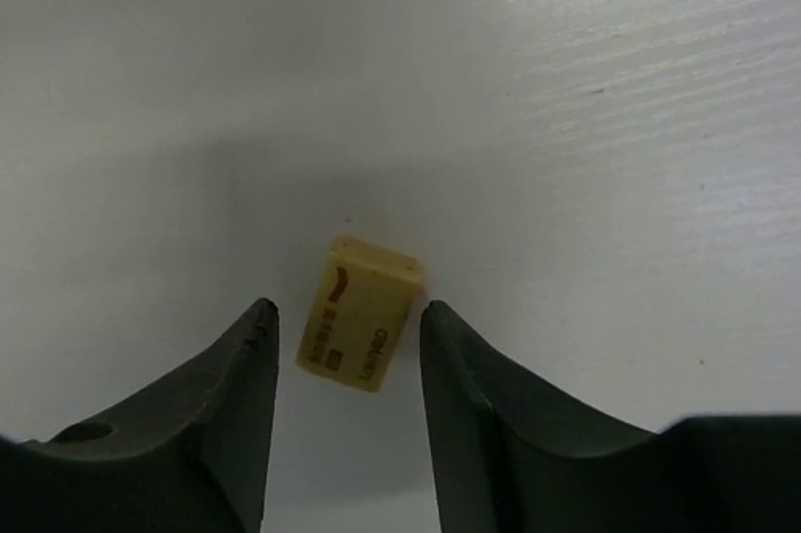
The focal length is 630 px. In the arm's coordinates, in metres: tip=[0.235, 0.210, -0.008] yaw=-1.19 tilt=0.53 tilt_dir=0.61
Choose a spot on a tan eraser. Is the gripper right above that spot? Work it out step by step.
Tan eraser: at (358, 316)
Spot straight below the gripper: (348, 315)
Gap right in the image ≈ 0.003 m
Gap up in the image ≈ 0.001 m
Image right, in the arm's axes = (cos(yaw), sin(yaw)) = (cos(-1.19), sin(-1.19)) = (0.372, -0.928)
Image up, in the arm's axes = (-sin(yaw), cos(yaw)) = (0.928, 0.372)
Move = gap right × image right + gap up × image up = 0.003 × (0.372, -0.928) + 0.001 × (0.928, 0.372) = (0.002, -0.002) m
New position = tip + move = (0.235, 0.210) + (0.002, -0.002) = (0.237, 0.208) m
Length of the move = √(0.002² + (-0.002)²) = 0.003 m
Lined up (within 0.02 m)? 0.003 < 0.02, so yes
